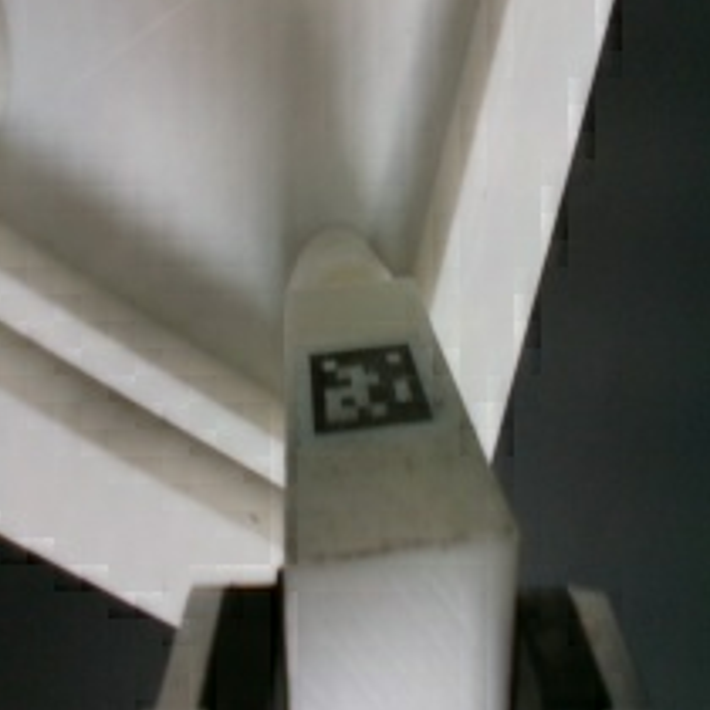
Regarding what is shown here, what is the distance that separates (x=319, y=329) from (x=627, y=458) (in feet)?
0.466

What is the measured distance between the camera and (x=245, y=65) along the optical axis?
15.4 centimetres

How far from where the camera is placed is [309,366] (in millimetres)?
86

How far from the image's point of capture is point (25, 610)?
166 millimetres

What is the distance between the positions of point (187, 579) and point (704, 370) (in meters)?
0.178

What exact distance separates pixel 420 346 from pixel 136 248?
0.329 feet

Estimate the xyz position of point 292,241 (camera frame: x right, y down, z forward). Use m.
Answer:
(-0.019, -0.019, 0.161)

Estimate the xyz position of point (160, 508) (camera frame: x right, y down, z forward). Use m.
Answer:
(-0.051, 0.023, 0.140)

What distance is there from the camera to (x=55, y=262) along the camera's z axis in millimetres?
152

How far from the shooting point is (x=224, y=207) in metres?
0.157

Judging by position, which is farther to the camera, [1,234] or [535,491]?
[535,491]

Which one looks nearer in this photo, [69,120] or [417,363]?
[417,363]

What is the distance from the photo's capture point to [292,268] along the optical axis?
0.162m

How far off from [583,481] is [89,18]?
176 millimetres

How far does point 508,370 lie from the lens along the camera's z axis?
0.149 meters

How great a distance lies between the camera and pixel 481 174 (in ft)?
0.463

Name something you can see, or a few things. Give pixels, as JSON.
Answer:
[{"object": "leg", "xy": [387, 478]}]

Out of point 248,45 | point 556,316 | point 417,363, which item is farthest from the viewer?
point 556,316
